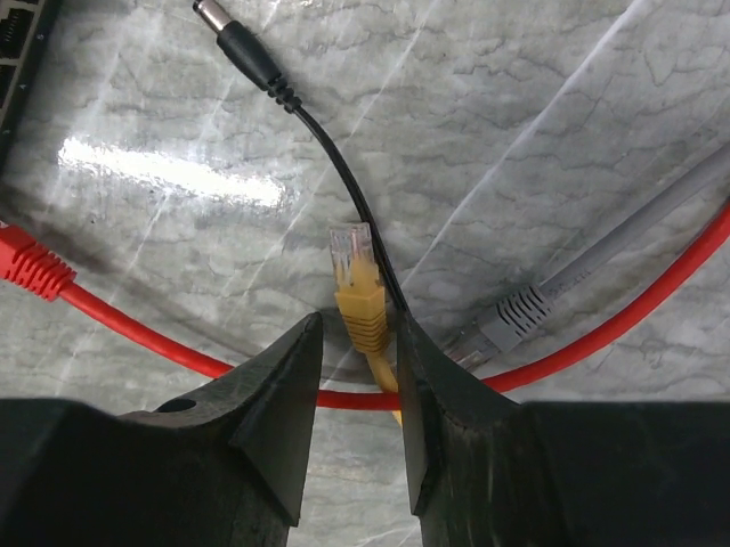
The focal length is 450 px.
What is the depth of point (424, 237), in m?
0.139
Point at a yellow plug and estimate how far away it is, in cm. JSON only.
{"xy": [353, 267], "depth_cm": 13.3}
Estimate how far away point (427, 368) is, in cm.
9.7
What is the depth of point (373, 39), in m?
0.117
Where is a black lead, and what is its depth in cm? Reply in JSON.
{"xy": [240, 47], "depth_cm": 11.4}
